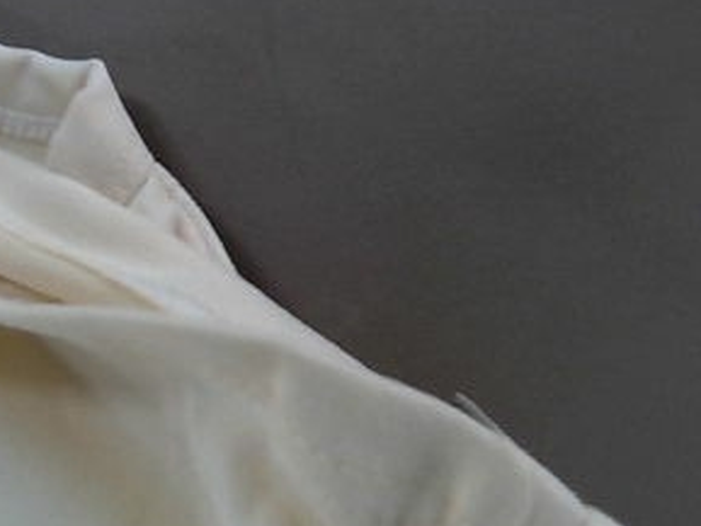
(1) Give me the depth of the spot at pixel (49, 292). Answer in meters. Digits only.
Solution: 0.188
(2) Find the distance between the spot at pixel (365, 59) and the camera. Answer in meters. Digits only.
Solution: 0.203
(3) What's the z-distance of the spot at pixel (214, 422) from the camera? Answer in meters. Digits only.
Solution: 0.179
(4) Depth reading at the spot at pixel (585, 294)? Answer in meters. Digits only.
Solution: 0.203
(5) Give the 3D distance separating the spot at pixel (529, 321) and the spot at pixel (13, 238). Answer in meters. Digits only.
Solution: 0.092
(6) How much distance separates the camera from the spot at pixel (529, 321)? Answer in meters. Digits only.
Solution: 0.205
